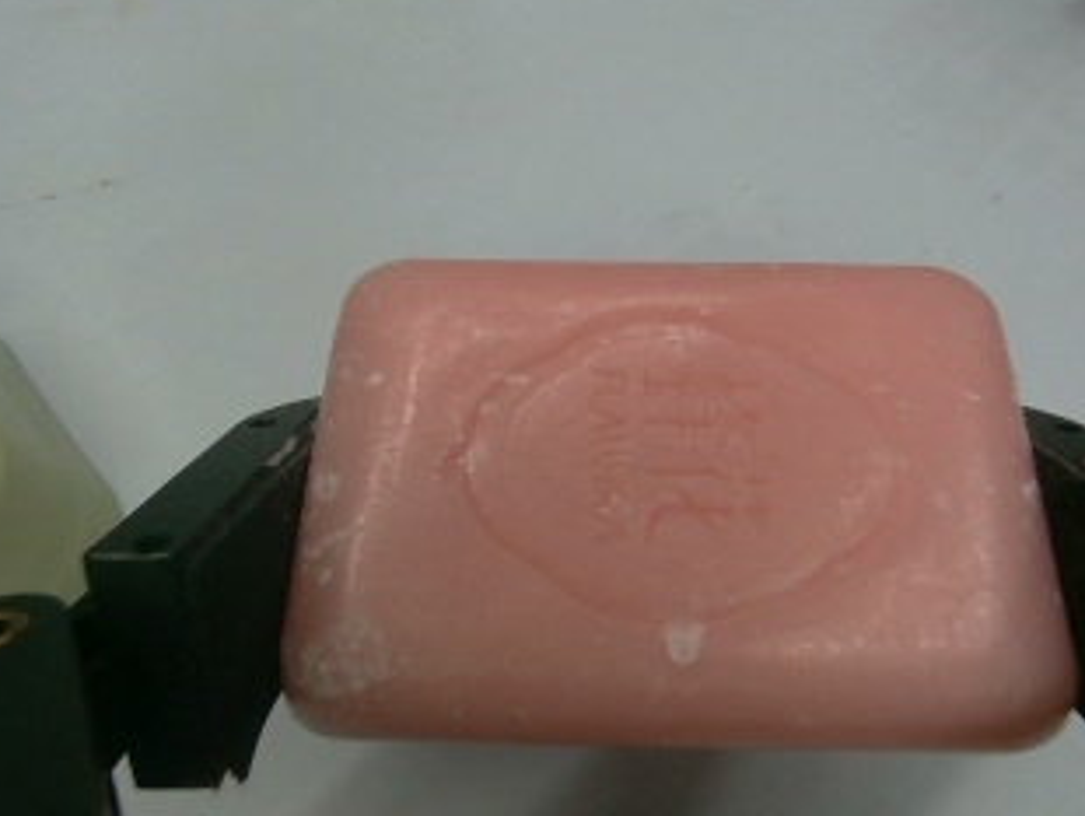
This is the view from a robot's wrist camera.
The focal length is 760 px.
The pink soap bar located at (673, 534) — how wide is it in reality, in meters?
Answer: 0.048 meters
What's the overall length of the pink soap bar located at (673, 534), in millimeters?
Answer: 72 millimeters
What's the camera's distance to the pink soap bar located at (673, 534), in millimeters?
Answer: 71 millimeters
